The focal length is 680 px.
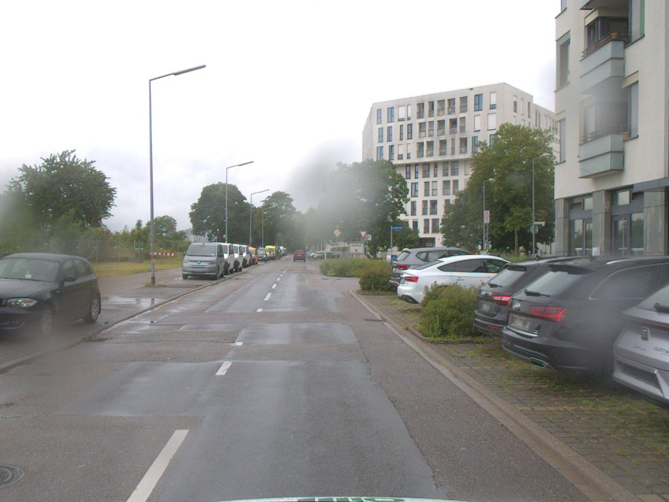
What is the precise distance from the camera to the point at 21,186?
3074 inches

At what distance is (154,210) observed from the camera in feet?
92.3

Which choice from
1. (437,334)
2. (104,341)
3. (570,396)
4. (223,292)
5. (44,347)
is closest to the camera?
(570,396)

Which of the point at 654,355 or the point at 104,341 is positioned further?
the point at 104,341

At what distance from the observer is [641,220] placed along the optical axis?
2085cm

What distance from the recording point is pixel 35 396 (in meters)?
7.14

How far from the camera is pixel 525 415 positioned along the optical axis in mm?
6504

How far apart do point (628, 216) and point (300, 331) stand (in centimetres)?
1368

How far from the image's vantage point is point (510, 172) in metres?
78.2

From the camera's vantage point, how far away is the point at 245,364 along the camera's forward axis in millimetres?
9184

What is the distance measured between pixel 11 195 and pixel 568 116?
6971 cm

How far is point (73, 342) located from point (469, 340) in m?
6.93

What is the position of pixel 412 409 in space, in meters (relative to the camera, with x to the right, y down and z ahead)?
(0.75, 1.47, 6.59)

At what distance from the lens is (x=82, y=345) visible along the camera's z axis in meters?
11.2

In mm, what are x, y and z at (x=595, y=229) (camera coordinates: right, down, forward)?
(9019, -714, 23641)

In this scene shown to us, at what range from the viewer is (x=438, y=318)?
1239cm

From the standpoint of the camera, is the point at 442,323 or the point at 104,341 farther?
the point at 442,323

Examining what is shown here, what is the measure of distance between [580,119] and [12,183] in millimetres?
70454

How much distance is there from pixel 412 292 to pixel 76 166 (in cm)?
6886

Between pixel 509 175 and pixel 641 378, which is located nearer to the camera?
pixel 641 378

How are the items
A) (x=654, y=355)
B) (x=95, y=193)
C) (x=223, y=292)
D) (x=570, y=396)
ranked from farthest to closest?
(x=95, y=193) > (x=223, y=292) > (x=570, y=396) > (x=654, y=355)

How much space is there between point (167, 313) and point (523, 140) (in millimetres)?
67376

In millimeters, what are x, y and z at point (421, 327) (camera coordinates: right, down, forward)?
(1677, 1411, 13144)
